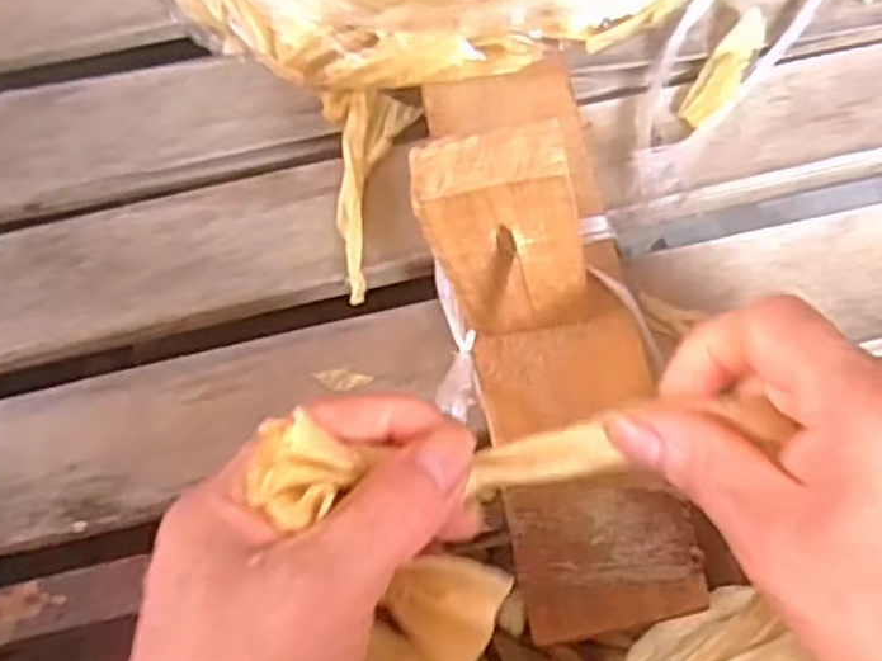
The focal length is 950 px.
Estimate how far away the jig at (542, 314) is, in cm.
30.7
